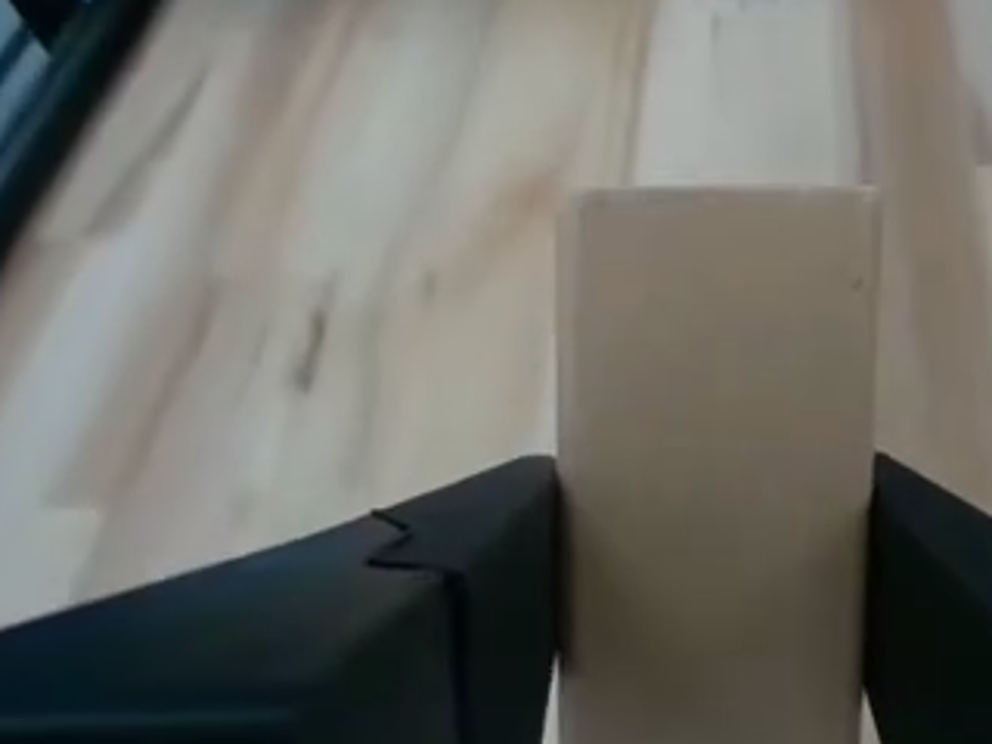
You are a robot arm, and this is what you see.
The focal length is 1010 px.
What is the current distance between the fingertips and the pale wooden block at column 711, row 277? Approximately 29 mm
